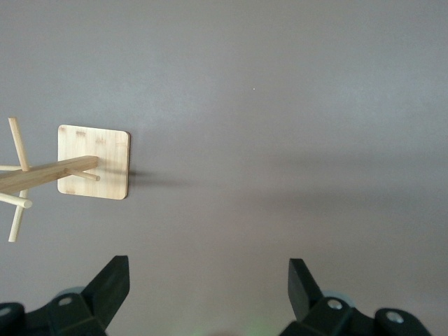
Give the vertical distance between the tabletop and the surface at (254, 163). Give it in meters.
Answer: 0.000 m
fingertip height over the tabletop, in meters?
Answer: 0.472 m
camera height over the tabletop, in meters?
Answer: 0.624 m
